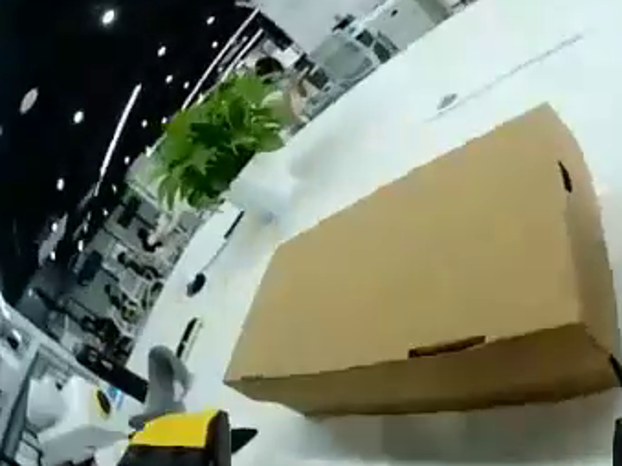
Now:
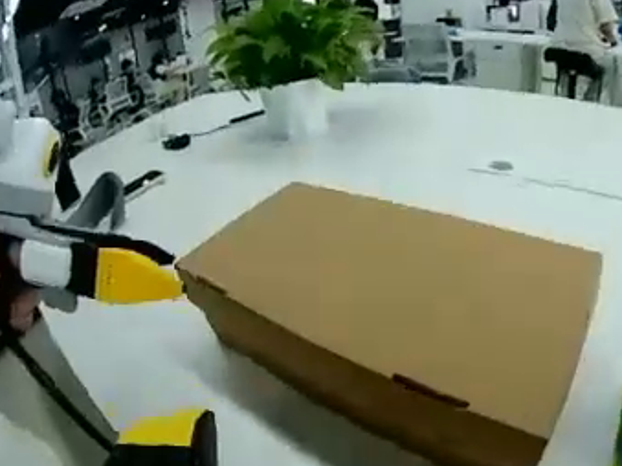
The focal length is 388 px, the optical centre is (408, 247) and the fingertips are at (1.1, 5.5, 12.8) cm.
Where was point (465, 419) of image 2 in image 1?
[503, 350]
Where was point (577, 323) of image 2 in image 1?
[554, 182]
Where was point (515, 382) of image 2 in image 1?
[526, 281]
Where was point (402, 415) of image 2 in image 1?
[459, 382]
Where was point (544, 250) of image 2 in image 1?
[497, 139]
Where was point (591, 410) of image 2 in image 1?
out of view
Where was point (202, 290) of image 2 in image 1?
[255, 386]
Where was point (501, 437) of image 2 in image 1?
[552, 343]
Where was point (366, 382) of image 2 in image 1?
[404, 373]
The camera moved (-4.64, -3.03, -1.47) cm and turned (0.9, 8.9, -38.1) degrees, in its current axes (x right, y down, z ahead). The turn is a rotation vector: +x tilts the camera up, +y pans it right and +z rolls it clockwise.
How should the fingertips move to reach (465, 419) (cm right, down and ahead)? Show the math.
Same point in image 1: (503, 350)
Lens distortion: significant, but it mostly cancels in the depth
Corrected for the turn = (503, 350) rotated by (-0.9, -8.9, 38.1) degrees = (361, 372)
Shift in x = 361 - 465 = -104 px
Pixels from centre = 361 - 408 = -47 px
Depth = (focal length * move right - pixels from centre * move ahead) / shift = (388 * (-4.64) - (-47) * (-1.47)) / (-104) = (-1800.32 - 69.09) / (-104) = -1869.41 / (-104) = 18.0 cm
Right of the camera ~ 2.8 cm
Down from the camera ~ 8.6 cm
Offset = (right, down, depth) - fingertips = (2.8, 8.6, 18.0) - (1.1, 5.5, 12.8) = (1.7, 3.1, 5.2) cm
Between the fingers? no
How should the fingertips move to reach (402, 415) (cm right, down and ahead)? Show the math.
Same point in image 1: (459, 382)
Lens distortion: small
Corrected for the turn = (459, 382) rotated by (-0.9, -8.9, 38.1) degrees = (306, 373)
Shift in x = 306 - 402 = -96 px
Pixels from centre = 306 - 408 = -102 px
Depth = (focal length * move right - pixels from centre * move ahead) / shift = (388 * (-4.64) - (-102) * (-1.47)) / (-96) = (-1800.32 - 149.94) / (-96) = -1950.26 / (-96) = 20.3 cm
Right of the camera ~ -0.4 cm
Down from the camera ~ 9.4 cm
Offset = (right, down, depth) - fingertips = (-0.4, 9.4, 20.3) - (1.1, 5.5, 12.8) = (-1.5, 3.9, 7.5) cm
Between the fingers? no
